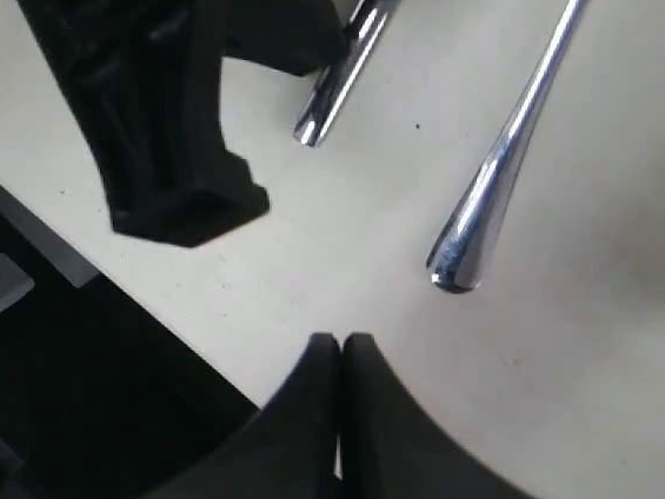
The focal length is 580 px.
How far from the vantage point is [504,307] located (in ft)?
0.653

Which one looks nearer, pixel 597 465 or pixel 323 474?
pixel 323 474

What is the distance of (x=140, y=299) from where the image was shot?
0.227 meters

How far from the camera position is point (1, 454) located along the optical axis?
0.342 meters

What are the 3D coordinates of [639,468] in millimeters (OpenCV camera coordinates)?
(101, 72, 197)

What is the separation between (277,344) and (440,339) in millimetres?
60

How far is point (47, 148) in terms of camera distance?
22.7 cm

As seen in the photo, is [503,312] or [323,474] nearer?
[323,474]

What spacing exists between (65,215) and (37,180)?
0.018m

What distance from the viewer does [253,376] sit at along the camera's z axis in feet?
0.727

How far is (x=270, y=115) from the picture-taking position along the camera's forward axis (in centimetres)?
20.7

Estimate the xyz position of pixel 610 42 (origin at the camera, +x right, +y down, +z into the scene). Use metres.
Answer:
(0.087, -0.065, 0.182)

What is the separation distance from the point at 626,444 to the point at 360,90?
0.148 m

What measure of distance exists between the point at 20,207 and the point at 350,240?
0.136m

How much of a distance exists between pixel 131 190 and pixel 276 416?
0.044 m

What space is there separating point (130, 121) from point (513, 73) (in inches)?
5.36

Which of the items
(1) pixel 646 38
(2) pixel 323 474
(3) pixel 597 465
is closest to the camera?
(2) pixel 323 474

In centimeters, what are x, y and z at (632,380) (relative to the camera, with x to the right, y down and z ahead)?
(9.8, 4.3, 19.4)

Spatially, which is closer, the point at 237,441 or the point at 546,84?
the point at 237,441

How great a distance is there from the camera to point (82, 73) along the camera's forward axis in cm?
9.7

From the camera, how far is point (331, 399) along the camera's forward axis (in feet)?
0.297

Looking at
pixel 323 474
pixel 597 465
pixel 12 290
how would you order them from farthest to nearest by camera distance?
pixel 12 290
pixel 597 465
pixel 323 474

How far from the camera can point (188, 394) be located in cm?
40.1
